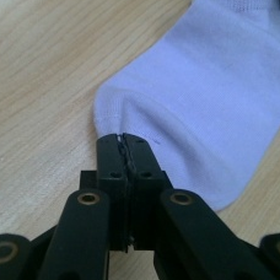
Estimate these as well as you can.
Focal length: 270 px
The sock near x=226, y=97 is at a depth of 14.5 centimeters.
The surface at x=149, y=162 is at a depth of 8.4 centimeters.
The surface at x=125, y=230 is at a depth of 8.0 centimeters.
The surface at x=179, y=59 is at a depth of 15.1 centimeters.
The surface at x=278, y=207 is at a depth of 13.8 centimeters.
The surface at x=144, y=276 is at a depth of 10.6 centimeters.
